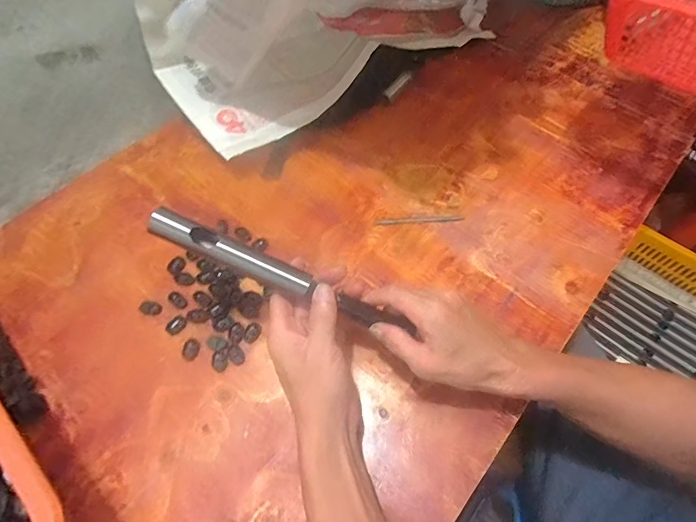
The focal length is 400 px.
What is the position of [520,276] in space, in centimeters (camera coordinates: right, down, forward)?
(20.6, 1.8, 45.9)

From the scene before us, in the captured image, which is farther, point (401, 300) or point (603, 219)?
point (603, 219)

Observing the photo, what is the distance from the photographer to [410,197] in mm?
527

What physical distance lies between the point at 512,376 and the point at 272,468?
22.9 centimetres

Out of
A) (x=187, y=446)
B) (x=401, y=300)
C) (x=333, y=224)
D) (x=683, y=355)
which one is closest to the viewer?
(x=401, y=300)

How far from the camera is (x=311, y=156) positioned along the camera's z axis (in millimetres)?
566

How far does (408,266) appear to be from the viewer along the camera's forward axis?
1.552ft

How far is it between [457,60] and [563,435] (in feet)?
1.873

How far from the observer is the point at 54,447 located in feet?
1.315

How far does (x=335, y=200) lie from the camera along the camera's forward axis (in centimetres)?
52.8

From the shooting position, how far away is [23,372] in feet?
1.432

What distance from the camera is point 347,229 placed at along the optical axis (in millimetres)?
504

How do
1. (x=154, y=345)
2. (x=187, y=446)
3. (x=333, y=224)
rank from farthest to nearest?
(x=333, y=224), (x=154, y=345), (x=187, y=446)

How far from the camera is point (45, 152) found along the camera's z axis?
521mm

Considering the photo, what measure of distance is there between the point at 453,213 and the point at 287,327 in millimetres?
272

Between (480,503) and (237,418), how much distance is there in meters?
0.738

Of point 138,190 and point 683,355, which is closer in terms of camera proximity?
point 138,190

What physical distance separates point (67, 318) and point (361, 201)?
13.73 inches

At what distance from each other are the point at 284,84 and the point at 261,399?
0.431m

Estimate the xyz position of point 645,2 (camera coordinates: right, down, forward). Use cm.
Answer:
(27.8, -24.2, 34.8)

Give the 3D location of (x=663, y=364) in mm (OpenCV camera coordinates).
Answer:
(662, 217, 777)

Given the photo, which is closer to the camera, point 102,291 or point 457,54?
point 102,291

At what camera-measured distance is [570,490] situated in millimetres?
446
